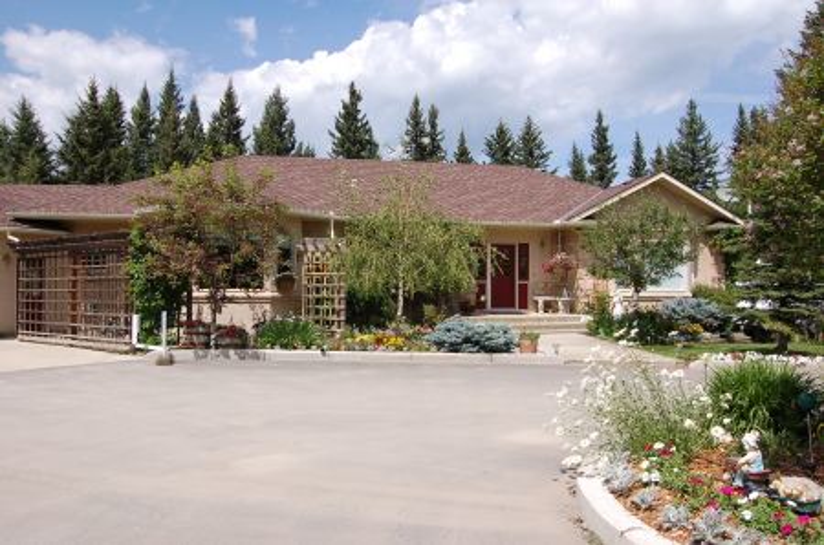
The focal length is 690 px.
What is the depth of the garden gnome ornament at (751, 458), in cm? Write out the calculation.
Opposite edges: (751, 430), (743, 486)
Real size ≈ 38.7 cm
Size in pixels = √((751 - 743)² + (486 - 430)²) = 57 px
Distance = focal length · real size / size in pixels = 690 · 38.7 / 57 = 468.5 cm
